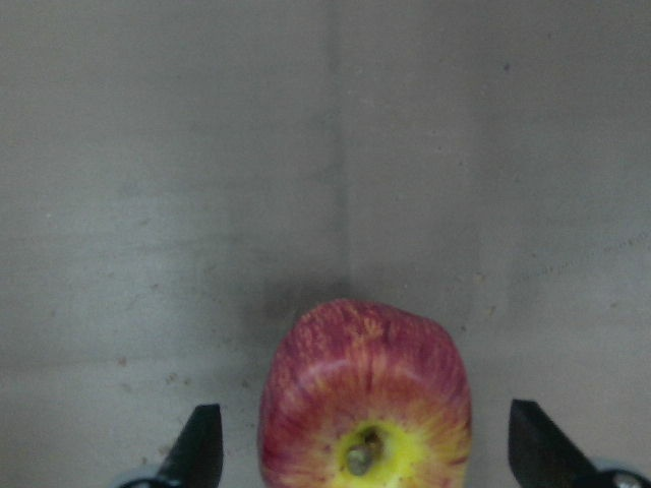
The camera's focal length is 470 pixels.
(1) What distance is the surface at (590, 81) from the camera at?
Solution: 6.7 inches
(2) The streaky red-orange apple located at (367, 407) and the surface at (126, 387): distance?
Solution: 4.2 inches
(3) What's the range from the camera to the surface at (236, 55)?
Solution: 6.4 inches
